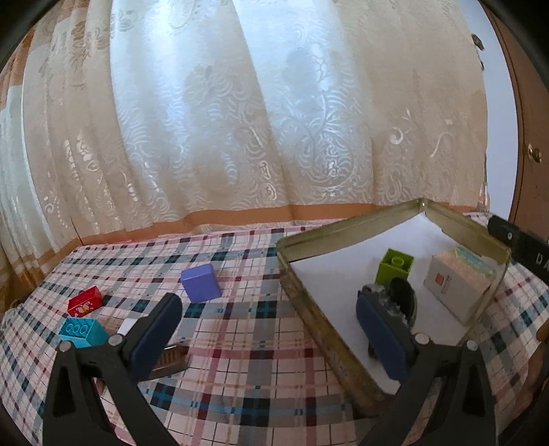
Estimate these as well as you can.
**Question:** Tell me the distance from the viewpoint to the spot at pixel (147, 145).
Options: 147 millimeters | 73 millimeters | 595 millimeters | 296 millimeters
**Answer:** 296 millimeters

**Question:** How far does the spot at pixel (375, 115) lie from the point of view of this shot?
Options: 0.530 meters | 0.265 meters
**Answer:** 0.265 meters

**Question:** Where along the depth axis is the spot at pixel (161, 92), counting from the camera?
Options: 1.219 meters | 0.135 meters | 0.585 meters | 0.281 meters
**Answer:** 0.281 meters

